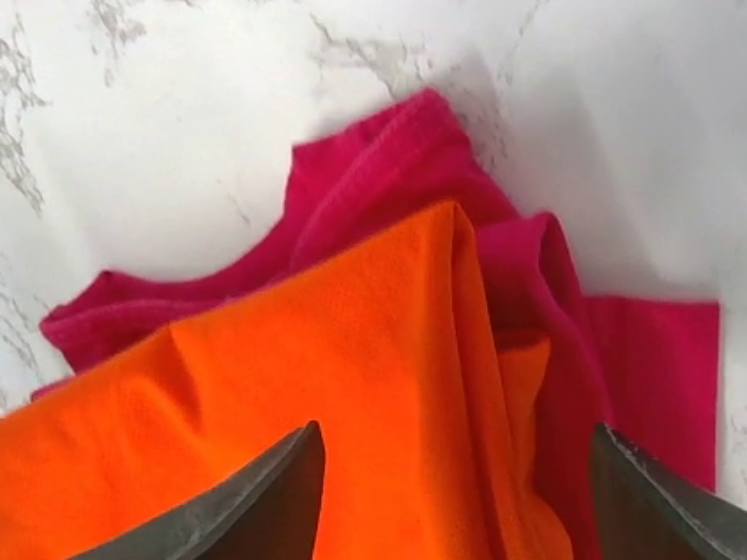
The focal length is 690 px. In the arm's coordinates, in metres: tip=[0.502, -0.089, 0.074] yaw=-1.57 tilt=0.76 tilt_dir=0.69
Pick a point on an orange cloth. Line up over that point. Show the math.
Orange cloth: pixel (138, 431)
Going straight down, the gripper lands at: (453, 446)
Gap right in the image ≈ -0.099 m
Gap up in the image ≈ -0.015 m (as if seen from straight overhead; perspective puts the point's pixel above the landing spot)
Image right, in the arm's axes = (cos(yaw), sin(yaw)) = (cos(-1.57), sin(-1.57)) = (0.001, -1.000)
Image up, in the arm's axes = (-sin(yaw), cos(yaw)) = (1.000, 0.001)
Move = gap right × image right + gap up × image up = -0.099 × (0.001, -1.000) + (-0.015) × (1.000, 0.001) = (-0.015, 0.099) m
Goal = tip + move = (0.502, -0.089) + (-0.015, 0.099) = (0.487, 0.010) m
Distance to move = √((-0.015)² + 0.099²) = 0.100 m
Already lined up (within 0.02 m)? 0.100 ≥ 0.02, so no
